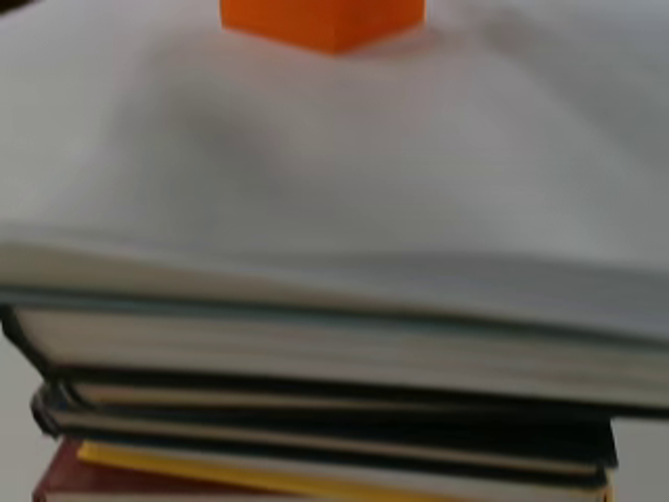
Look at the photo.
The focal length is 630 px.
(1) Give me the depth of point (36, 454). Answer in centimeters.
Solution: 26.6 cm.
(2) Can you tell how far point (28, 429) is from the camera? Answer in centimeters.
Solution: 27.7 cm.
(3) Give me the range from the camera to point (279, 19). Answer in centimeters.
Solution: 15.7 cm.
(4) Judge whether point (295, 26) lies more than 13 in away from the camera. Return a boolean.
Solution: False
